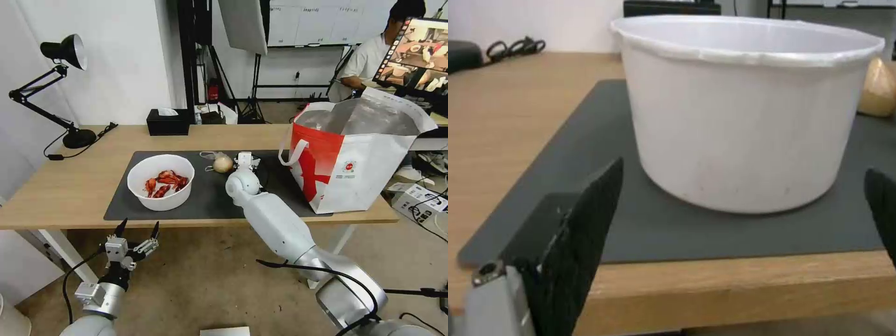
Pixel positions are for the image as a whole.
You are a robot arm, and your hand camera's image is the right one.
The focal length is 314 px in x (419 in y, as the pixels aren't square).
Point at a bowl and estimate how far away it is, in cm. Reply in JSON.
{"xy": [745, 107], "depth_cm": 19.7}
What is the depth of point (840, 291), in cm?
20.5
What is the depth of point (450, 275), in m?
0.19
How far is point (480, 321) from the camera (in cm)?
6.8
